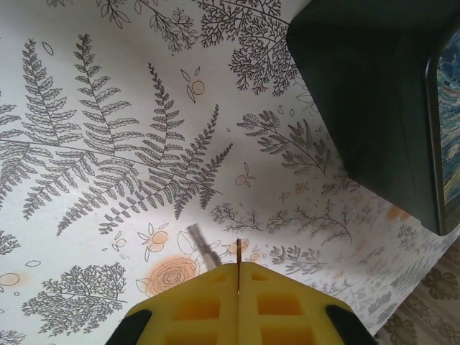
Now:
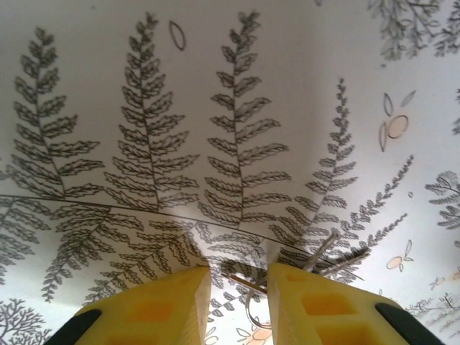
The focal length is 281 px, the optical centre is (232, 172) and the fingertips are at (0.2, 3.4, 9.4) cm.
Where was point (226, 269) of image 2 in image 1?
[115, 184]
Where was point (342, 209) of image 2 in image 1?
[182, 141]
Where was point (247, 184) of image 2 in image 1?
[111, 126]
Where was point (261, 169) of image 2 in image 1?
[118, 117]
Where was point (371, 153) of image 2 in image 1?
[187, 104]
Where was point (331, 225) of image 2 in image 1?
[179, 152]
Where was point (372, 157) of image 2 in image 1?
[189, 107]
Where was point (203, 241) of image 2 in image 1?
[93, 164]
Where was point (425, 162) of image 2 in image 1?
[228, 108]
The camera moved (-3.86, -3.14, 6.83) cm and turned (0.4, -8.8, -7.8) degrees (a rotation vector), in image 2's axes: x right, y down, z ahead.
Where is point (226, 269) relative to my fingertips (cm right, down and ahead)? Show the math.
Match in image 1: (115, 184)
Lens distortion: small
Without the rotation = (115, 184) rotated by (-0.4, 8.8, 7.8) degrees = (162, 173)
Disparity in y = 173 - 269 = -96 px
Pixels from centre = 173 - 172 = 1 px
Depth = (focal length · move down - pixels from centre · move ahead) / disparity = (281 · (-3.14) - 1 · 6.83) / (-96) = (-882.34 - 6.83) / (-96) = -889.17 / (-96) = 9.3 cm
Right of the camera = (x - centre x) · depth / focal length = (226 - 232) · 9.3 / 281 = -0.2 cm
Down from the camera = (y - centre y) · depth / focal length = (269 - 172) · 9.3 / 281 = 3.2 cm
Offset = (right, down, depth) - fingertips = (-0.2, 3.2, 9.3) - (0.2, 3.4, 9.4) = (-0.4, -0.2, -0.1) cm
Between the fingers? yes
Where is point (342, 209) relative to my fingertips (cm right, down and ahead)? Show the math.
Match in image 1: (182, 141)
Lens distortion: small
Without the rotation = (182, 141) rotated by (-0.4, 8.8, 7.8) degrees = (230, 140)
Disparity in x = 230 - 342 = -112 px
Pixels from centre = 230 - 232 = -2 px
Depth = (focal length · move right - pixels from centre · move ahead) / disparity = (281 · (-3.86) - (-2) · 6.83) / (-112) = (-1084.66 - (-13.66)) / (-112) = -1071 / (-112) = 9.6 cm
Right of the camera = (x - centre x) · depth / focal length = (342 - 232) · 9.6 / 281 = 3.8 cm
Down from the camera = (y - centre y) · depth / focal length = (209 - 172) · 9.6 / 281 = 1.3 cm
Offset = (right, down, depth) - fingertips = (3.8, 1.3, 9.6) - (0.2, 3.4, 9.4) = (3.6, -2.1, 0.2) cm
Between the fingers? no
